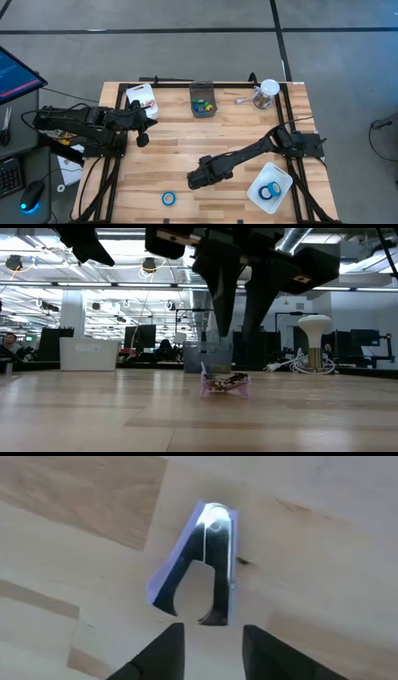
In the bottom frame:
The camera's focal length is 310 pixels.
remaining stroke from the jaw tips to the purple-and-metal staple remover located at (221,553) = 0.043 metres
